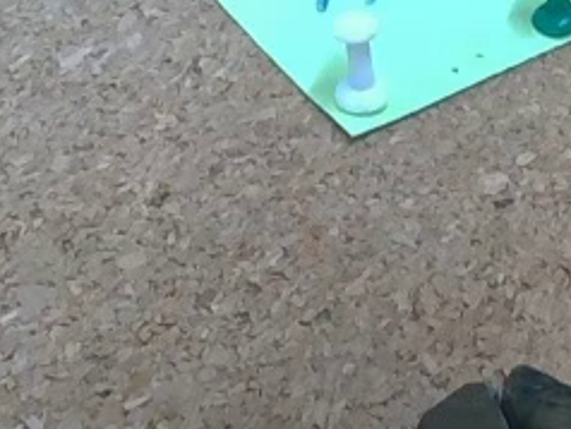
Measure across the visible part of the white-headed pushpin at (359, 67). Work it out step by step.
Physical span: about 1.4 cm
Edge pixels: (358, 10), (361, 113)
Span in the image = sqrt((361 - 358)^2 + (113 - 10)^2) = 103 px
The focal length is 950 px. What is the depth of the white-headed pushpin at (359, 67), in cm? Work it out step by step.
Distance from the camera = focal length * physical span / span in the image = 950 * 1.4 / 103 = 12.9 cm
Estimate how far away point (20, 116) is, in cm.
12.5
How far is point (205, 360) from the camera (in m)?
0.11
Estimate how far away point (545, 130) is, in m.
0.14
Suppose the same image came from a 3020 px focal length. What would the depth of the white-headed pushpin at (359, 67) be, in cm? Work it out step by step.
Distance from the camera = focal length * physical span / span in the image = 3020 * 1.4 / 103 = 41.0 cm
